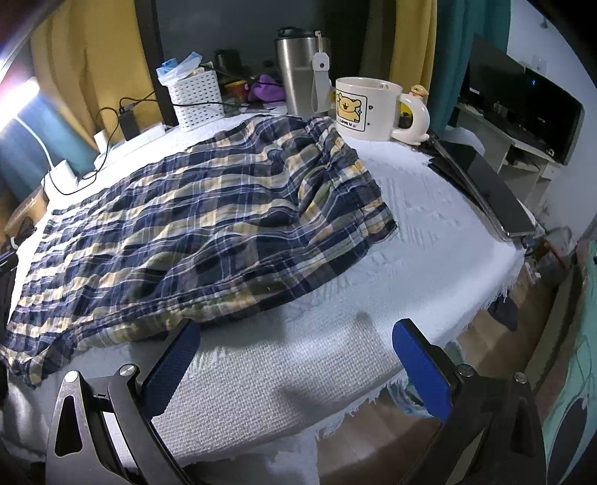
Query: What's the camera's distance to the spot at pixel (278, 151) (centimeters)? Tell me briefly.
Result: From the viewpoint of this photo, the spot at pixel (278, 151) is 19.5 centimeters away.
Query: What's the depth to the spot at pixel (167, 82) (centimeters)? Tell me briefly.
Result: The spot at pixel (167, 82) appears at a camera distance of 29.1 centimeters.
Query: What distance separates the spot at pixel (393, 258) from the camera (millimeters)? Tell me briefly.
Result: Along the camera's viewing axis, the spot at pixel (393, 258) is 163 millimeters out.
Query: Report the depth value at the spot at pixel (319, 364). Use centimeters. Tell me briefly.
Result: Looking through the camera, the spot at pixel (319, 364) is about 12.4 centimeters away.
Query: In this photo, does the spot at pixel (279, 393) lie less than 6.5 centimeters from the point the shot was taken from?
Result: Nope
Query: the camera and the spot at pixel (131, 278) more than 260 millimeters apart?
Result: Nope
